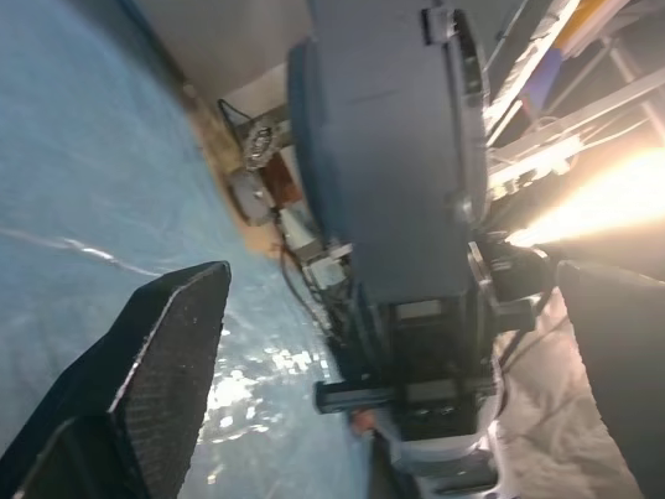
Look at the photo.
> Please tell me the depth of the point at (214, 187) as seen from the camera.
Depth: 617 mm.
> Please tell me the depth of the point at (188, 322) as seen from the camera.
Depth: 82 mm.
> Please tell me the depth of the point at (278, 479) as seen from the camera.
Depth: 326 mm.
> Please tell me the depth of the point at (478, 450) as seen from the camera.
Depth: 290 mm.
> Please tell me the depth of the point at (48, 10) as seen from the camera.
Depth: 379 mm.
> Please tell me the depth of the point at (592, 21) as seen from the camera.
Depth: 543 mm.
